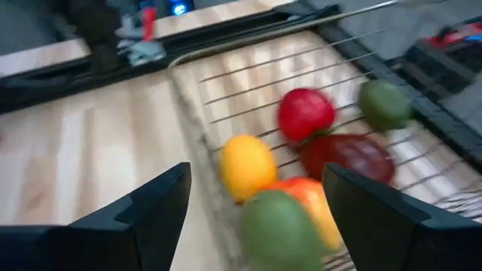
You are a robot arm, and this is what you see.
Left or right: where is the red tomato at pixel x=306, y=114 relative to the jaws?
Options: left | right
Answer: right
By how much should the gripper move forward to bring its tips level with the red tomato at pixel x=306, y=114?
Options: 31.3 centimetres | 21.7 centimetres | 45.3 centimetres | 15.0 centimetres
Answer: 15.0 centimetres
